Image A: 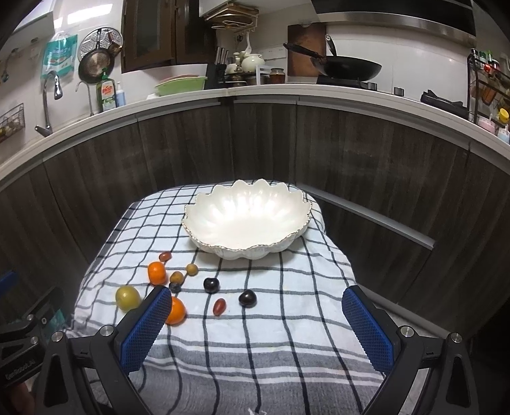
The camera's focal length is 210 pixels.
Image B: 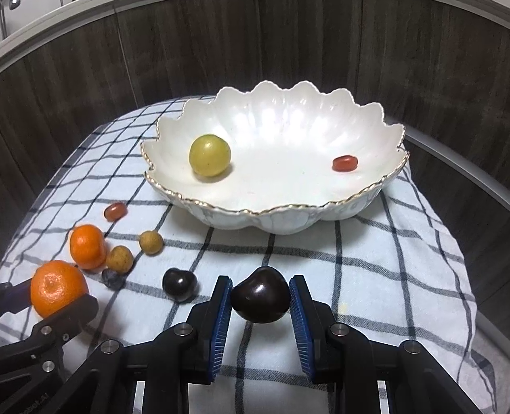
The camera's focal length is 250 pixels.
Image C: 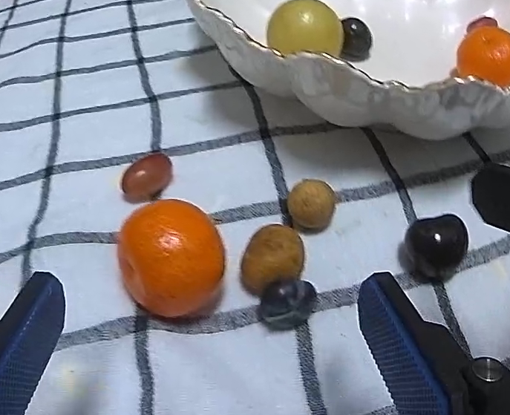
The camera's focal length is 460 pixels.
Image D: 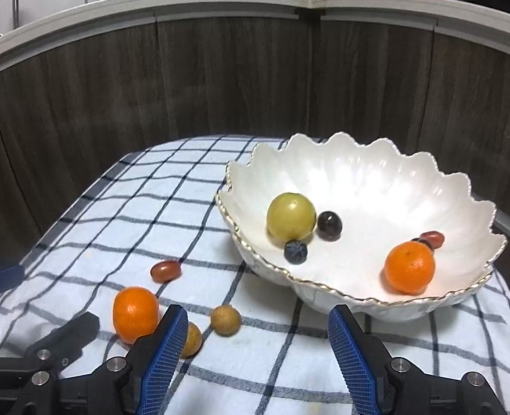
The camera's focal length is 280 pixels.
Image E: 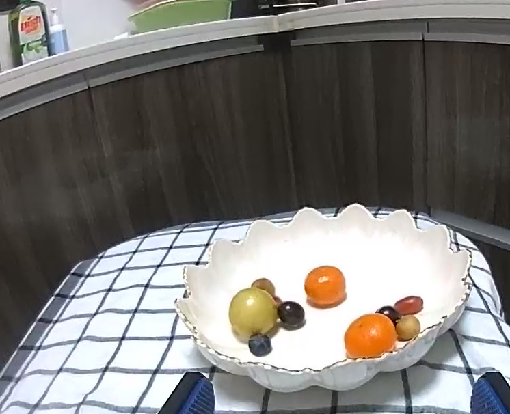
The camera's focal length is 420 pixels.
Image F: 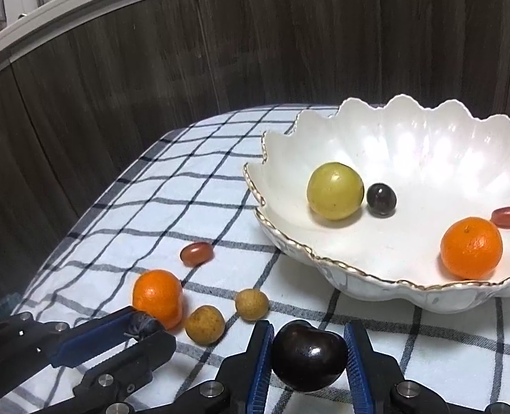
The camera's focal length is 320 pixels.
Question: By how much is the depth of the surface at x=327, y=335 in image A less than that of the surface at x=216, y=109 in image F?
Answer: 0.440 meters

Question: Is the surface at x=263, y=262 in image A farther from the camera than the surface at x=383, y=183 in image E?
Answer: No

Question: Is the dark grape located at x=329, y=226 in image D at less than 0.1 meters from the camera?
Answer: No

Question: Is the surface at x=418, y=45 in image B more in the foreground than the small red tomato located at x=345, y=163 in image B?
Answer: No

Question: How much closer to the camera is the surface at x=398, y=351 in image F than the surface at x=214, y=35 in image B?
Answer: 0.444 meters

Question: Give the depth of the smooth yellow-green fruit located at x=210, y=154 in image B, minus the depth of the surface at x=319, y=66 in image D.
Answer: -0.469 meters

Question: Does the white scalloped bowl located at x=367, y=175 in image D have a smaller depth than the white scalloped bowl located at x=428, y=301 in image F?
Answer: No

